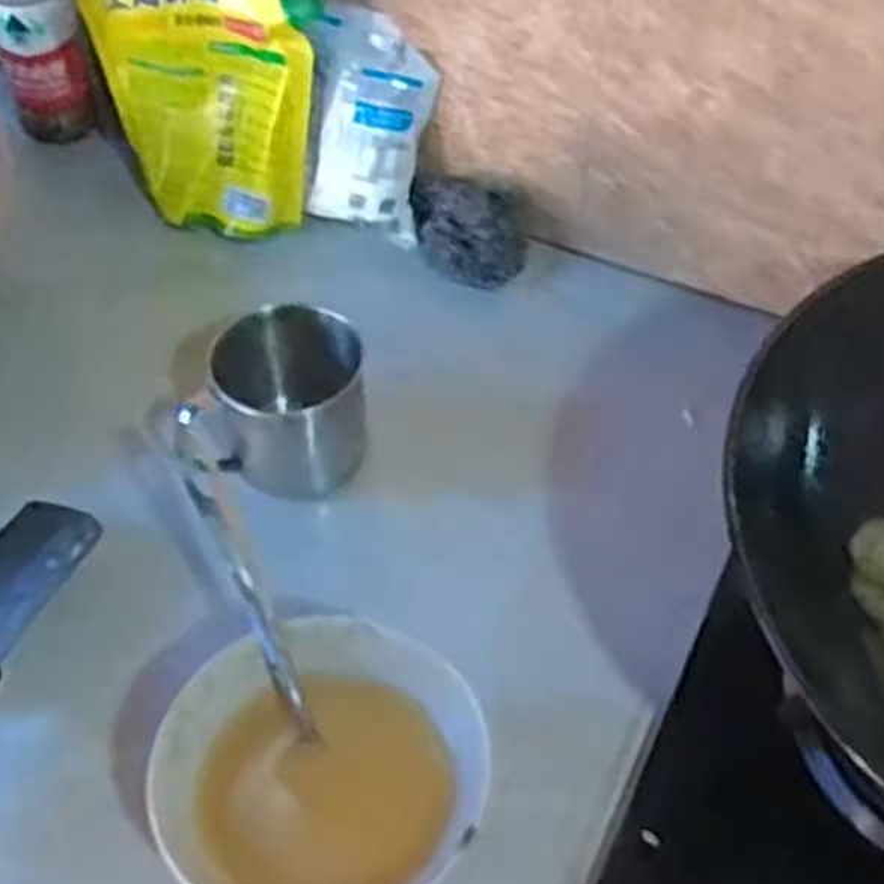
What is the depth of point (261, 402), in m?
0.640
